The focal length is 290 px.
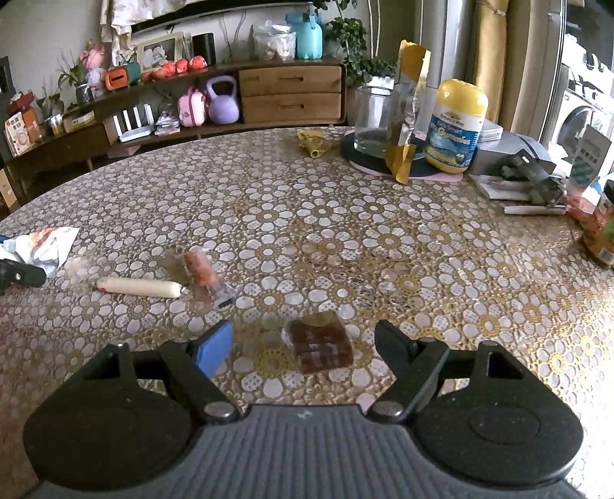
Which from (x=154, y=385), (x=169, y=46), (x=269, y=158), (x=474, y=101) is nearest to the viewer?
(x=154, y=385)

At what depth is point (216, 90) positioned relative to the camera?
129.4 cm

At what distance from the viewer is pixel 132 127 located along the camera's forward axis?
1.45 m

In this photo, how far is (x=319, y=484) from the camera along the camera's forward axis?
0.04m

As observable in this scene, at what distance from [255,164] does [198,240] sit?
138mm

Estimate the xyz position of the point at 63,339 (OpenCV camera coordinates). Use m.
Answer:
(-0.188, 0.065, 0.159)

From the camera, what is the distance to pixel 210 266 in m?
0.20

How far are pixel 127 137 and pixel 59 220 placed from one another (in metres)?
1.51

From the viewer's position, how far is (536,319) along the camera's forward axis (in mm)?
163

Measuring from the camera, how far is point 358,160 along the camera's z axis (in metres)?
0.32

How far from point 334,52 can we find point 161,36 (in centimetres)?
106.6

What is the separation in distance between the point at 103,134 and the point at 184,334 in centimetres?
178.0

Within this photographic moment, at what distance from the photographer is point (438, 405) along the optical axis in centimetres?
5.4

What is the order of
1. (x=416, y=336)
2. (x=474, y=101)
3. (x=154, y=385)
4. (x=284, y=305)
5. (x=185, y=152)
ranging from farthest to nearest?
1. (x=185, y=152)
2. (x=474, y=101)
3. (x=284, y=305)
4. (x=416, y=336)
5. (x=154, y=385)

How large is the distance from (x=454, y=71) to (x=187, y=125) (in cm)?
143.5

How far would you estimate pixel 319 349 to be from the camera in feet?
0.44

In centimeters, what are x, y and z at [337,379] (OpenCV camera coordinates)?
(1.9, 6.8, 14.9)

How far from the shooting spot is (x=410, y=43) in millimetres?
210

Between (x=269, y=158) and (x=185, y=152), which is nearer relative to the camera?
(x=269, y=158)

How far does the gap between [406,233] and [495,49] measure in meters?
1.40

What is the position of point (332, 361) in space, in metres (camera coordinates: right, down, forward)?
(0.014, 0.052, 0.135)

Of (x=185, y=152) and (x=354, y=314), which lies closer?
(x=354, y=314)

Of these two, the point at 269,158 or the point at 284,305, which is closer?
the point at 284,305
